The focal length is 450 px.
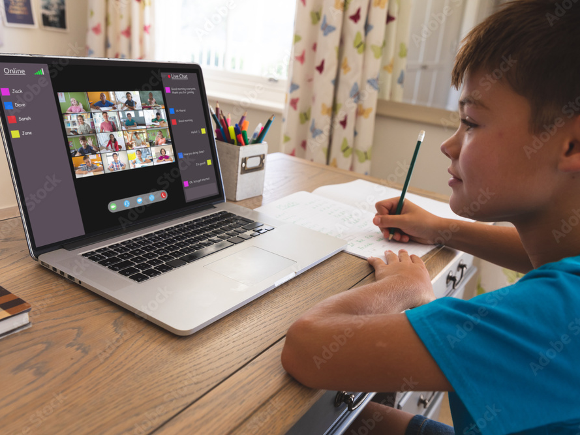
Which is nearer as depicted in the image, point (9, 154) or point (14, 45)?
point (9, 154)

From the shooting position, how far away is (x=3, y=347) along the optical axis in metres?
0.48

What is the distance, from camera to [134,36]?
257 centimetres

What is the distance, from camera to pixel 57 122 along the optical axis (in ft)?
2.13

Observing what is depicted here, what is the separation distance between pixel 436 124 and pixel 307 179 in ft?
2.91

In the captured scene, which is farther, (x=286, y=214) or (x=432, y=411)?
(x=432, y=411)

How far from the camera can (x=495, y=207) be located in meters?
0.58

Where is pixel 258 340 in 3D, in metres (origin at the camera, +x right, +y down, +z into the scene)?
(-0.04, 0.15, 0.54)

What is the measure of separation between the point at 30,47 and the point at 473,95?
2528 millimetres

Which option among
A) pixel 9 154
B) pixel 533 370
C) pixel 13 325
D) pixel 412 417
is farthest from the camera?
pixel 412 417

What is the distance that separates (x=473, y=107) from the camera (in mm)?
572

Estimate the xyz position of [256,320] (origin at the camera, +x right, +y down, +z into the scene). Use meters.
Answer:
(-0.04, 0.13, 0.57)

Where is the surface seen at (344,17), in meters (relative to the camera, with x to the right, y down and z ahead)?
(0.23, -0.84, 1.87)

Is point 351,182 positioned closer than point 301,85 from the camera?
Yes

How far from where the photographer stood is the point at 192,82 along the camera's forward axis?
2.83 feet

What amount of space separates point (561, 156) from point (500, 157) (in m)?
0.07

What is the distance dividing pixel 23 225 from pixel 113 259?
4.8 inches

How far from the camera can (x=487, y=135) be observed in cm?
56

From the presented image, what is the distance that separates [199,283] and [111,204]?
23 cm

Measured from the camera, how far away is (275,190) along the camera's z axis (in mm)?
1114

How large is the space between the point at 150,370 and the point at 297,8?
1852 mm

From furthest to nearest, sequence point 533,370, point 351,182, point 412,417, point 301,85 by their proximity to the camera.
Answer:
1. point 301,85
2. point 351,182
3. point 412,417
4. point 533,370

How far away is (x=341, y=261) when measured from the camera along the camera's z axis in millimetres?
771
